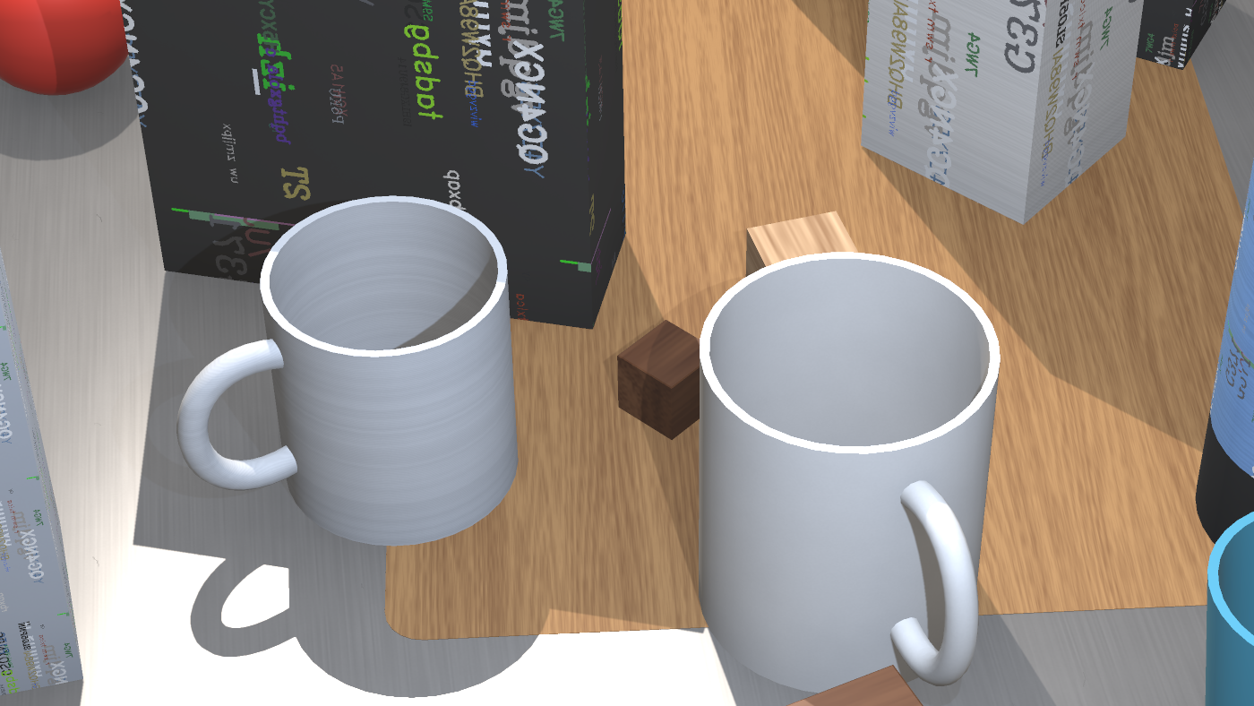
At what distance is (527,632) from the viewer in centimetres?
89.4

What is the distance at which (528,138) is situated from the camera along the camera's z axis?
3.112ft

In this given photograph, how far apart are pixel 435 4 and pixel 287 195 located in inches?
4.30

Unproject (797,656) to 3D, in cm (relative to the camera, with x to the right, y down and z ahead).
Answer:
(5.3, 9.5, 86.5)

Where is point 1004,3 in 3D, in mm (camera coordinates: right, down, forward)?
(134, -124, 987)

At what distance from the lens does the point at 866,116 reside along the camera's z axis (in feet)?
3.50

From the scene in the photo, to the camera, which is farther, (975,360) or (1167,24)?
(1167,24)

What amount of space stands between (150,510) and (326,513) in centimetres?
6.3

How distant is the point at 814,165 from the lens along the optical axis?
1.07m

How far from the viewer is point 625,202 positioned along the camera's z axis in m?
1.06

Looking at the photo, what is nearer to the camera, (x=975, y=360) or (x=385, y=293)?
(x=975, y=360)

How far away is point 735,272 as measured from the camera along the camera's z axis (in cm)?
102.5

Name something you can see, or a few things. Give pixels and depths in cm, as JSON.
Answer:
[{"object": "mug", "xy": [836, 518], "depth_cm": 82.0}]

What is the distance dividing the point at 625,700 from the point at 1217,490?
20.7 centimetres

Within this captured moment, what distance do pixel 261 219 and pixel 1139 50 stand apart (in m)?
0.36

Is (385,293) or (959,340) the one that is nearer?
(959,340)

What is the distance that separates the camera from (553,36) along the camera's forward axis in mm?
917

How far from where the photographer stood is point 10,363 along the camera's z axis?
790 mm
